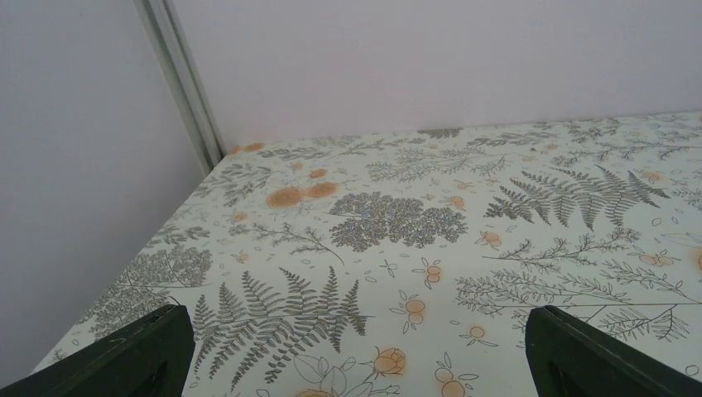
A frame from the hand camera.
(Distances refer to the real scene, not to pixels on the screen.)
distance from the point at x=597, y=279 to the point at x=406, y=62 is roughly 314 mm
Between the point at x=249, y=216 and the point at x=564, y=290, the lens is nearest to the point at x=564, y=290.
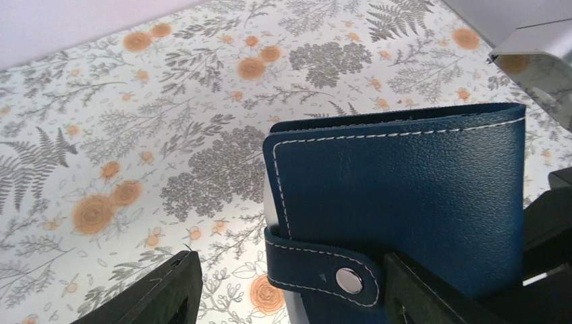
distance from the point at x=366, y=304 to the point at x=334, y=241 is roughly 23 mm
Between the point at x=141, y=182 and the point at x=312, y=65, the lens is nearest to the point at x=141, y=182.
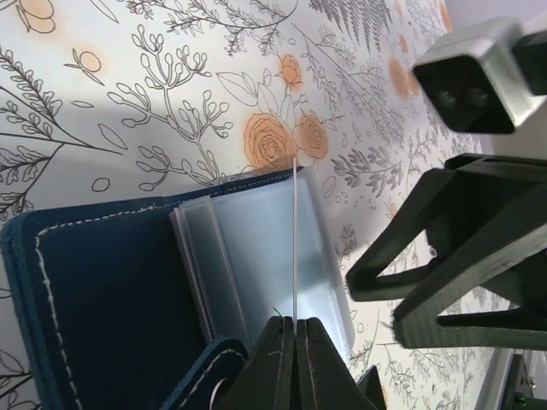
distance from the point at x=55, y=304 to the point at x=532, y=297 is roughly 164 mm
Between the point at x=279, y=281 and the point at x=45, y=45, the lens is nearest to the point at x=45, y=45.
